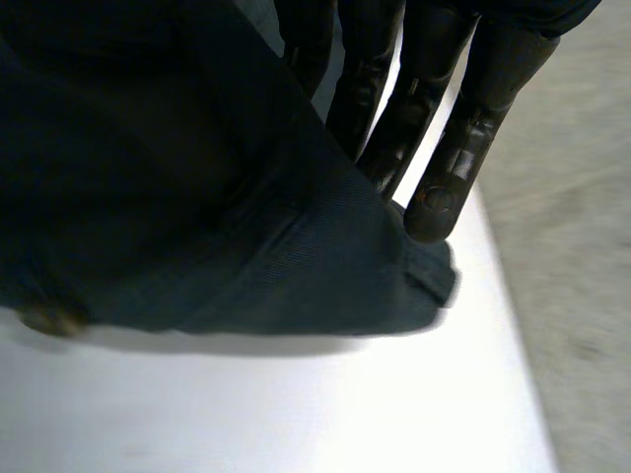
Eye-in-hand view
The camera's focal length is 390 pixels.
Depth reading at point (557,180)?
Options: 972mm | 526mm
526mm
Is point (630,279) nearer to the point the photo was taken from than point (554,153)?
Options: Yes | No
Yes
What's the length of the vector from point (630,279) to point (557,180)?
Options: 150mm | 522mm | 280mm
150mm
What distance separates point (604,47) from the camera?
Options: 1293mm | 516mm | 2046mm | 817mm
516mm
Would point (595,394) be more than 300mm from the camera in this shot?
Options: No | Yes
Yes
